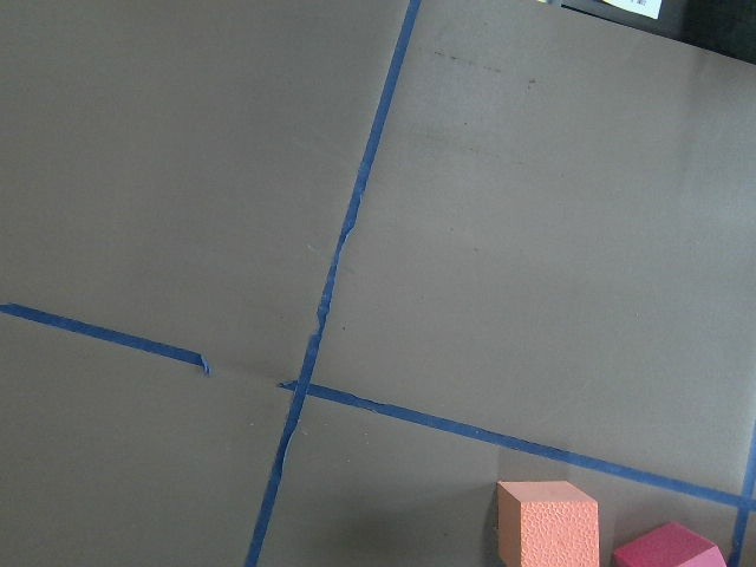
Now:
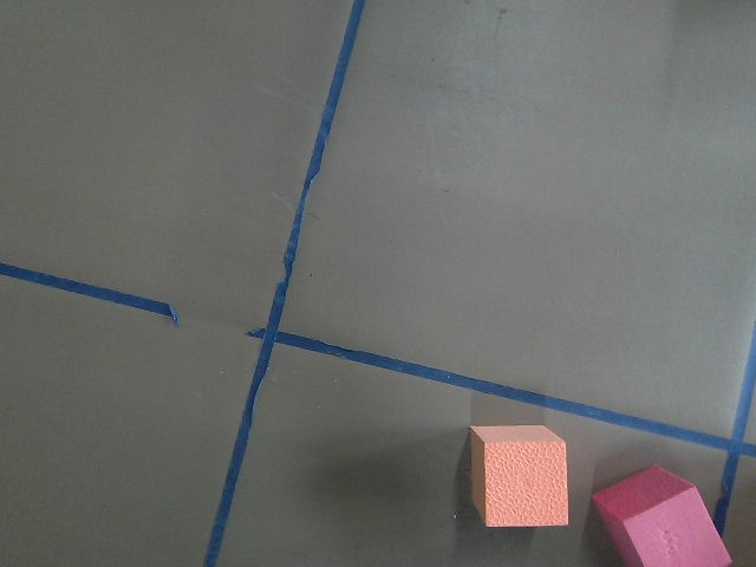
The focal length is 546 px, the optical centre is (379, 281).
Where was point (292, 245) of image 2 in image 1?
[326, 297]
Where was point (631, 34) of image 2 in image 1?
[649, 109]
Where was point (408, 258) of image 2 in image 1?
[439, 314]
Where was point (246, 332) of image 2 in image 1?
[277, 384]
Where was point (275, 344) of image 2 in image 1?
[307, 396]
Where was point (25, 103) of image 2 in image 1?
[59, 146]
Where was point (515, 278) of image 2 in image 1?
[541, 336]
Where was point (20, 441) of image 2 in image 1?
[38, 493]
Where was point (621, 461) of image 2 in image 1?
[641, 516]
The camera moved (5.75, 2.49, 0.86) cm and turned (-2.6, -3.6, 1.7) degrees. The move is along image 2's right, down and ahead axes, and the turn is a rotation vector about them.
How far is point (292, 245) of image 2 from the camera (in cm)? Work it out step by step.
Match in image 1: (326, 297)
Lens distortion: small
With the camera's turn undone = (326, 297) rotated by (2.6, 3.6, -1.7) degrees = (361, 273)
Parallax in x = 361 - 292 = 69 px
Pixels from centre = 361 - 379 = -18 px
Depth = (focal length * move right - pixels from centre * move ahead) / parallax = (546 * 5.75 - (-18) * 0.86) / 69 = (3139.5 - (-15.48)) / 69 = 3154.98 / 69 = 45.7 cm
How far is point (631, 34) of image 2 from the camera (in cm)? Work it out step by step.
Match in image 1: (649, 109)
Lens distortion: small
With the camera's turn undone = (649, 109) rotated by (2.6, 3.6, -1.7) degrees = (692, 66)
Parallax in x = 692 - 631 = 61 px
Pixels from centre = 692 - 379 = 313 px
Depth = (focal length * move right - pixels from centre * move ahead) / parallax = (546 * 5.75 - 313 * 0.86) / 61 = (3139.5 - 269.18) / 61 = 2870.32 / 61 = 47.1 cm
